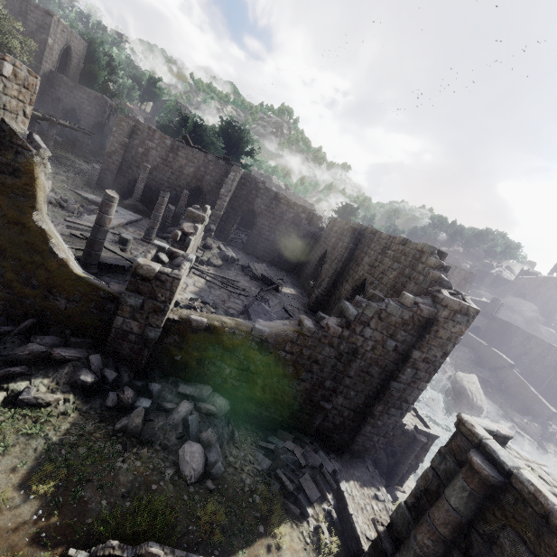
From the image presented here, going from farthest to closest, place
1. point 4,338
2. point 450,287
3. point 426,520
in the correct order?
point 450,287 > point 4,338 > point 426,520

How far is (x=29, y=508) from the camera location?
18.3 ft

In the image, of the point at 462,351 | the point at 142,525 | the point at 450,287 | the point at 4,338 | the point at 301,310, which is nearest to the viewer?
the point at 142,525

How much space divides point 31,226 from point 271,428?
10215 mm

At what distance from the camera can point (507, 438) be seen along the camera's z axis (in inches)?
277

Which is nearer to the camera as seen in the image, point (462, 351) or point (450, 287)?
point (450, 287)

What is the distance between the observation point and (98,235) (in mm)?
11069

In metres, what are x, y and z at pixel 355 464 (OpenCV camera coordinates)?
(2.99, 7.23, 11.24)

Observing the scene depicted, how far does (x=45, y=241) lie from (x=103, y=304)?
91.6 inches

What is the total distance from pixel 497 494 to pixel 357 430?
6.13m

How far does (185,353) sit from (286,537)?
592 centimetres

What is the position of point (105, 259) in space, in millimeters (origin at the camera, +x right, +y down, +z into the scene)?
(-7501, -833, 12623)

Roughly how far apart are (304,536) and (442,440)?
68.2ft

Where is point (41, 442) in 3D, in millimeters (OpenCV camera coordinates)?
(-5373, 3715, 6643)

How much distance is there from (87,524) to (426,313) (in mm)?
10654

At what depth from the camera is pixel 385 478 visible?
40.6 feet

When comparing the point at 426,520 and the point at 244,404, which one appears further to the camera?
the point at 244,404

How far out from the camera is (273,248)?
95.5 feet

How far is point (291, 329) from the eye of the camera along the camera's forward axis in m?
10.1

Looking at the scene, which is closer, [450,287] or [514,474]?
[514,474]

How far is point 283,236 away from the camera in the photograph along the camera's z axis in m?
28.8

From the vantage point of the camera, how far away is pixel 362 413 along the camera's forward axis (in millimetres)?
11326

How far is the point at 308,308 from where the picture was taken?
20.5m
